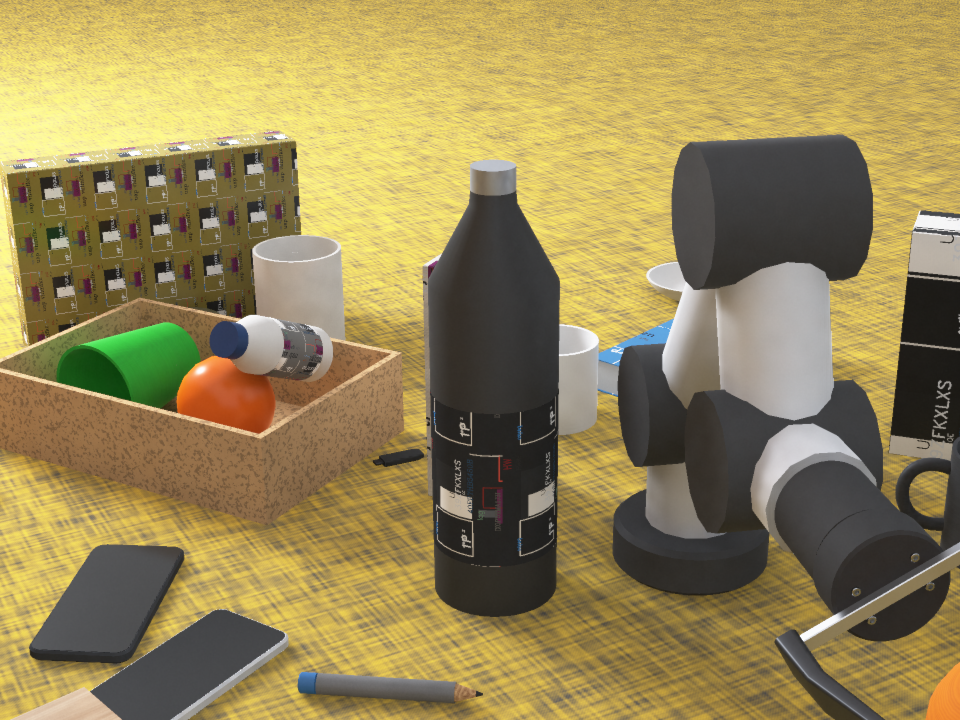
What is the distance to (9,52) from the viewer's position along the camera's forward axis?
10.018ft

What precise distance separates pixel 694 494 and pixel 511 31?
245.4 centimetres

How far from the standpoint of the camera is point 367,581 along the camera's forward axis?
1070mm

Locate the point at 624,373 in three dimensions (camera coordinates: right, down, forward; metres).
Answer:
(0.104, 0.010, 1.059)

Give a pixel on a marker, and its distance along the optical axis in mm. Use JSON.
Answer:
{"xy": [384, 687], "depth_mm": 928}

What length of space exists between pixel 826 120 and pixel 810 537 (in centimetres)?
175.5

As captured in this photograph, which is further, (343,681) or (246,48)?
(246,48)

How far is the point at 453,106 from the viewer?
2.54 metres

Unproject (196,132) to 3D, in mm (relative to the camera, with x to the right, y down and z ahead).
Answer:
(-459, -368, 2376)

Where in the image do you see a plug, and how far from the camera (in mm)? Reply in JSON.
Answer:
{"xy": [399, 457], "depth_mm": 1247}

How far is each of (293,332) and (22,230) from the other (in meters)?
0.36

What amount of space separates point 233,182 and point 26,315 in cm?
24.4

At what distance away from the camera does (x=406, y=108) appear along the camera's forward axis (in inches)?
99.47

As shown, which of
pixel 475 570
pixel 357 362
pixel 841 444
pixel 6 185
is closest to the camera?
pixel 841 444

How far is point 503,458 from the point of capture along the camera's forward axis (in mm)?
978

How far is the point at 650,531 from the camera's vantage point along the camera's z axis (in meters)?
1.06

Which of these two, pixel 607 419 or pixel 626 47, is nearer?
pixel 607 419

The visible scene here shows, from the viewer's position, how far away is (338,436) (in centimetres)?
121.7

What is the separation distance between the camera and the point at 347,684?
0.93m
